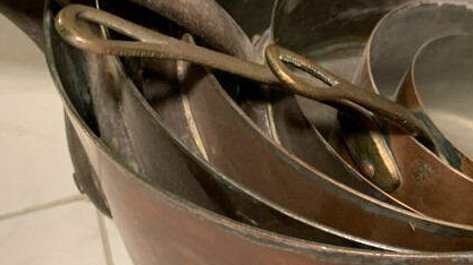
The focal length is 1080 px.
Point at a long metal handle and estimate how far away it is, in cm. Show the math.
Location: (211, 59)
Endpoints: (58, 18), (425, 130)
Span in pixels = √((425 − 58)² + (130 − 18)²) = 384 px
True span ≈ 10.6 cm
Distance = focal length × true span ÷ span in pixels = 1080 × 10.6 ÷ 384 = 29.8 cm
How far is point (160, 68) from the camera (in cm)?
32.9
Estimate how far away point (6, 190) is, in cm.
39.9
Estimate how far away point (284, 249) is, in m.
0.254
